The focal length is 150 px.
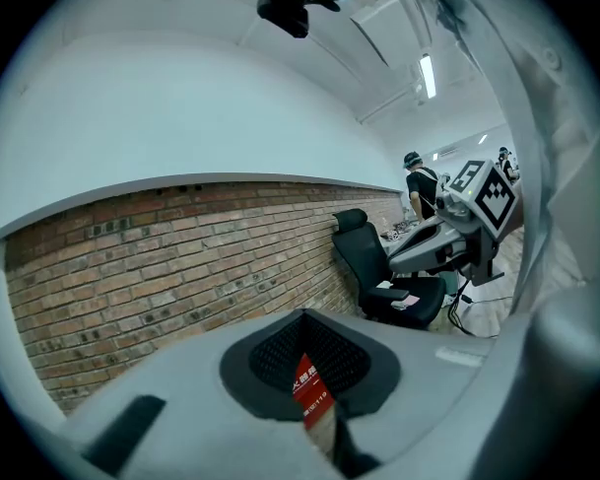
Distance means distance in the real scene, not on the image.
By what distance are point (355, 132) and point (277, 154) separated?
5.637 ft

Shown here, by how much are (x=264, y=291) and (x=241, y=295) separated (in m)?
0.127

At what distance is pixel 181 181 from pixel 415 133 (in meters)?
4.337

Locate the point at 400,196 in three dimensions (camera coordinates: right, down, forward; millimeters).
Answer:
(2496, -1073, 3217)

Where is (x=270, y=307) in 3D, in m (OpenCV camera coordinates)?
(-0.163, 0.372, 0.773)

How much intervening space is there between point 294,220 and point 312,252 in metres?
0.265

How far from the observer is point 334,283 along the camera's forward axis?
3.709 feet

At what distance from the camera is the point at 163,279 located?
483mm

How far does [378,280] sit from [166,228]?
1389 mm

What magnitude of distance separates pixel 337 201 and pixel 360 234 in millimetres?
397

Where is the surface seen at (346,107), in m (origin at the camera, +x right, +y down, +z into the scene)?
(0.780, -2.203, 1.932)

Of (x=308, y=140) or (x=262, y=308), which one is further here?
(x=308, y=140)

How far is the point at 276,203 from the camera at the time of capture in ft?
3.033

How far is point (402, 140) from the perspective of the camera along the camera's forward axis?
106.94 inches

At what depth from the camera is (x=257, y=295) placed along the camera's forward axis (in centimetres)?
74.3

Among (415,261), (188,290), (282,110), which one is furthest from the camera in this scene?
(282,110)

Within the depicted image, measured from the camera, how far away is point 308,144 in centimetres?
103.0

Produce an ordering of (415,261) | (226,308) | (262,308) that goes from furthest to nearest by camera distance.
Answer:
(262,308), (226,308), (415,261)

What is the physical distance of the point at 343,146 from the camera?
55.59 inches

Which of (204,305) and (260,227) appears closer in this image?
(204,305)

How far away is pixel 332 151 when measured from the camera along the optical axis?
4.070 ft

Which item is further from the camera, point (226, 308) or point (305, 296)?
point (305, 296)

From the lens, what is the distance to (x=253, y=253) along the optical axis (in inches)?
30.47
